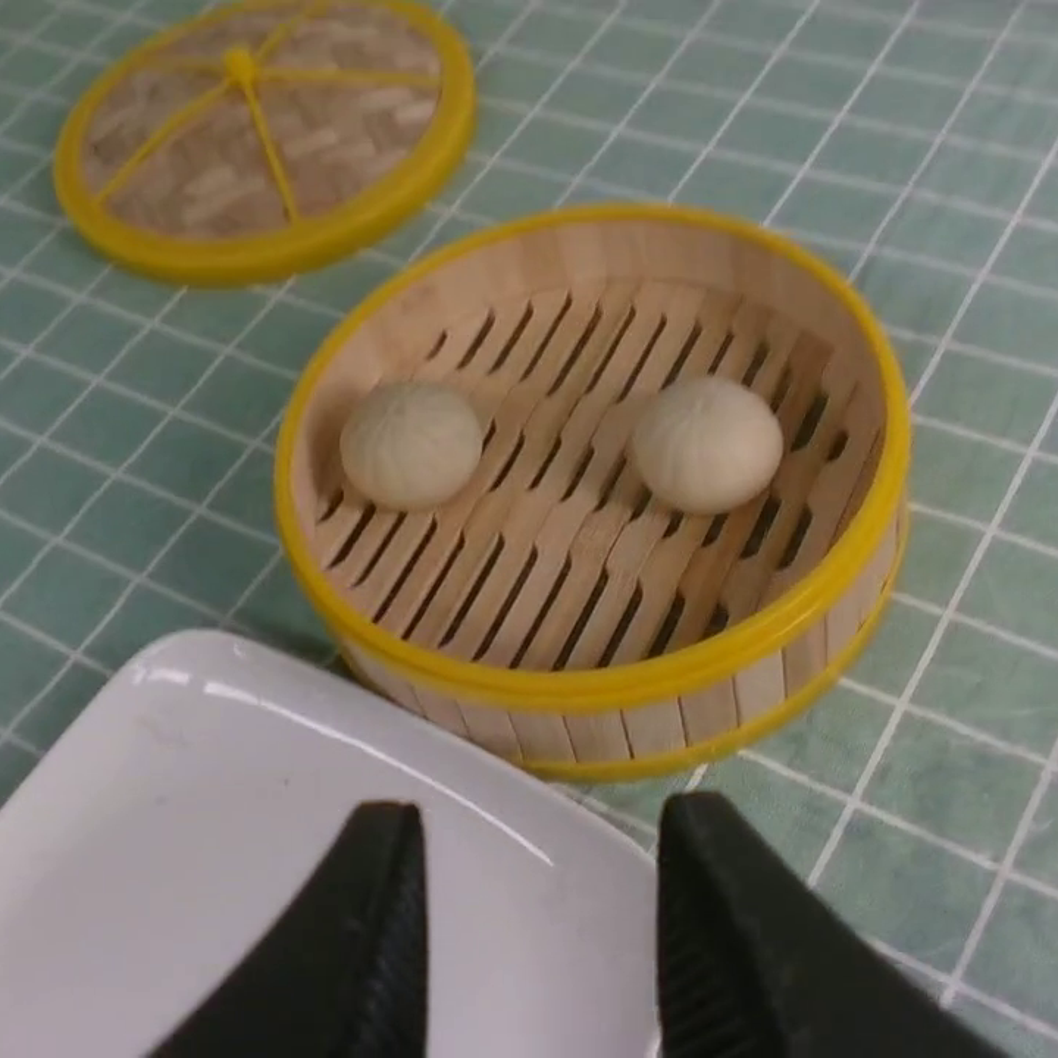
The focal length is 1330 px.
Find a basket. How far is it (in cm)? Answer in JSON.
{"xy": [603, 629], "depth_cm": 46.6}
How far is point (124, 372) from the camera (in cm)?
65.5
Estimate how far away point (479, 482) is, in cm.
52.1
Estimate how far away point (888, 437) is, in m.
0.44
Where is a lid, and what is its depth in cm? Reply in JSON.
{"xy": [269, 130], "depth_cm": 68.7}
